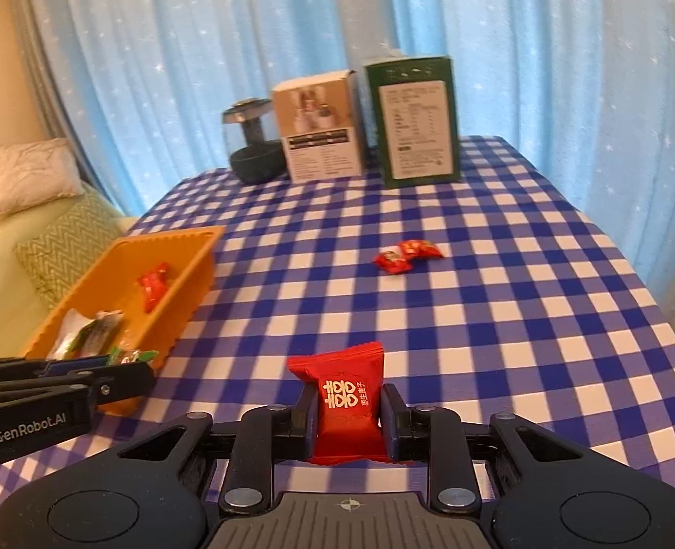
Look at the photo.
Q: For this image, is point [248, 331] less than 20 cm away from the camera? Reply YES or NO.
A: NO.
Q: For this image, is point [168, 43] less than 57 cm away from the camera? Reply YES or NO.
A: NO.
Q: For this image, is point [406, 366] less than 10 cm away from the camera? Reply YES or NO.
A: NO.
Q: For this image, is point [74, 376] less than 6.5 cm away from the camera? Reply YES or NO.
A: NO.
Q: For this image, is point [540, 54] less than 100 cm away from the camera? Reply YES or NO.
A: YES.
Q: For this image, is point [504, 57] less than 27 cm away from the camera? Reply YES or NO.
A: NO.
